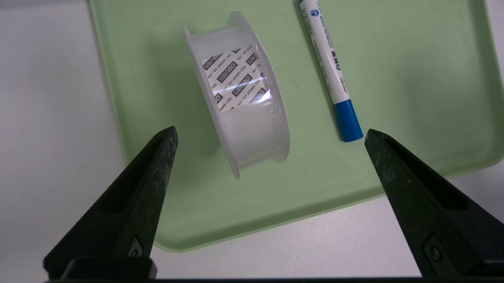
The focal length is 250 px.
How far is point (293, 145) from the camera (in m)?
0.241
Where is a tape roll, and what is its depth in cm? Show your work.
Position in the image: (240, 114)
Endpoints: (219, 27), (265, 160)
Size in pixels = sqrt((265 - 219)^2 + (160 - 27)^2) = 141 px
Physical size: about 8.1 cm
Depth = focal length * physical size / size in pixels = 250 * 8.1 / 141 = 14.4 cm
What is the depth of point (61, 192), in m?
0.209
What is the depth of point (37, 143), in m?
0.207
